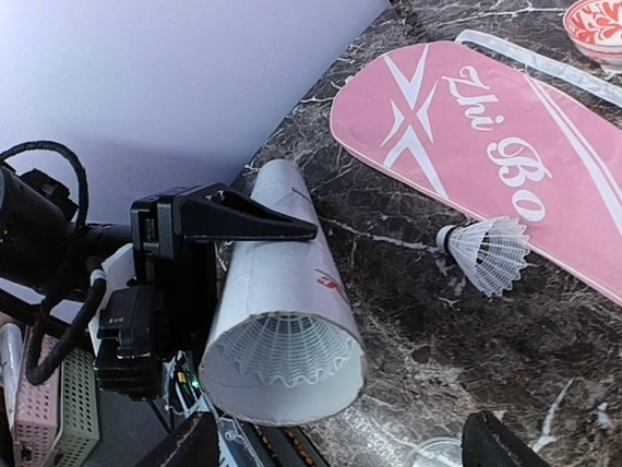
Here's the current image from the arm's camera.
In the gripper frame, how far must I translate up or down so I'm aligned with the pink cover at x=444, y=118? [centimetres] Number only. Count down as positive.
-4.3
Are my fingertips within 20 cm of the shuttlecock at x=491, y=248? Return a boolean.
false
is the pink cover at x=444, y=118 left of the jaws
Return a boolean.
false
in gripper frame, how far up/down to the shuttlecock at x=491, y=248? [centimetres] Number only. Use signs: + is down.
4.6
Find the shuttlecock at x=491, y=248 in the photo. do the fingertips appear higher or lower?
lower
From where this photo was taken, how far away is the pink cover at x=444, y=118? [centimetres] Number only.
41.7
